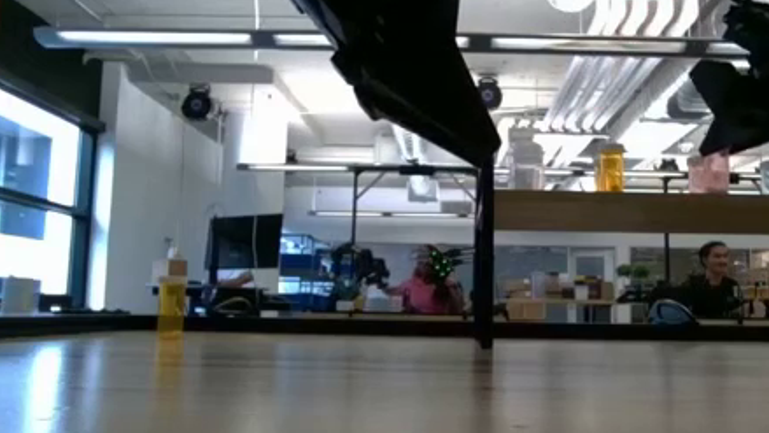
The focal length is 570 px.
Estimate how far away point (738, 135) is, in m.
0.541
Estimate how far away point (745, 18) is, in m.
0.511
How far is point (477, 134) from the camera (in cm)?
30.3
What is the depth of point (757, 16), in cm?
51.4
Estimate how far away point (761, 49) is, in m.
0.514
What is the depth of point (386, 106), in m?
0.347
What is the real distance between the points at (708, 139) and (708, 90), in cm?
10.3
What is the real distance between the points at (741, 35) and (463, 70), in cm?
36.0
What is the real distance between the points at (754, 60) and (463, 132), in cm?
36.5
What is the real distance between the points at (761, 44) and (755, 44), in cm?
0.8
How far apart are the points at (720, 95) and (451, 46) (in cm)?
30.0
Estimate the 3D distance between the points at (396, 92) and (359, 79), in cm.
10.2
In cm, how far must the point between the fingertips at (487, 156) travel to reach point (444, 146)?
3.1
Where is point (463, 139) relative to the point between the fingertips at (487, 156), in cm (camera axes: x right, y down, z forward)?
-1.5, -0.4, -2.8
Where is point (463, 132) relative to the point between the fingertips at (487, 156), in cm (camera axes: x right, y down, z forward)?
-1.5, -0.8, -2.9
